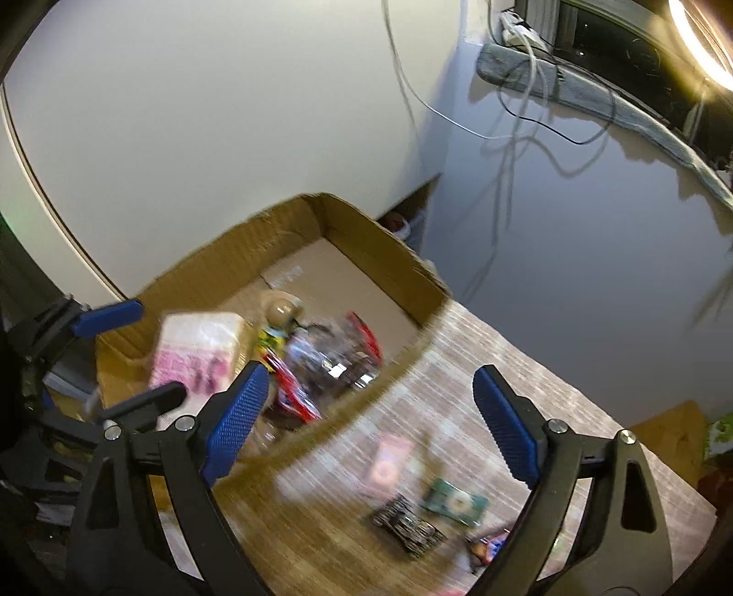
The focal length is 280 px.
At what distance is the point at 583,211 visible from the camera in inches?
16.31

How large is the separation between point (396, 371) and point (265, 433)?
0.357 feet

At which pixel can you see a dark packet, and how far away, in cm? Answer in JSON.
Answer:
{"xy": [407, 527], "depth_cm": 13.7}

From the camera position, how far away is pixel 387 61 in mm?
294

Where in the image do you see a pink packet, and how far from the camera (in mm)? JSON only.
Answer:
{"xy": [389, 462], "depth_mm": 171}

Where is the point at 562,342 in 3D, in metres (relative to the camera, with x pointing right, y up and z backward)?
(0.524, -0.143, -0.622)

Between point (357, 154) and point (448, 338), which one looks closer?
point (448, 338)

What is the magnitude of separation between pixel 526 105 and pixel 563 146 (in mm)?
99

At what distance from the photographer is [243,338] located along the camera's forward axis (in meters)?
0.20

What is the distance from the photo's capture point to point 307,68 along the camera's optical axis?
229mm

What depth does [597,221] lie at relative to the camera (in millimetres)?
400

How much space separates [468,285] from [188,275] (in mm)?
722

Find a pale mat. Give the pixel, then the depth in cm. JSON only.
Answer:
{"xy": [458, 366], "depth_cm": 21.4}

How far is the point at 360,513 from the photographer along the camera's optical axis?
0.15m

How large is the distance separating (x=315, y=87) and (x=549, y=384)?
1.250ft

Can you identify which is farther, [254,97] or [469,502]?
[254,97]

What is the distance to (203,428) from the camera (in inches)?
2.62

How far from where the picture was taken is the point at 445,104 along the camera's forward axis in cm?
45.3

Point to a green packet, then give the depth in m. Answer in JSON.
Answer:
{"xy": [456, 501], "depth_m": 0.150}

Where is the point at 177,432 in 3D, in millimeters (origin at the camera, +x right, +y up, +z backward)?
(-56, -42, -61)

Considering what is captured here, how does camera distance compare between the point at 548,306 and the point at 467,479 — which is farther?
the point at 548,306
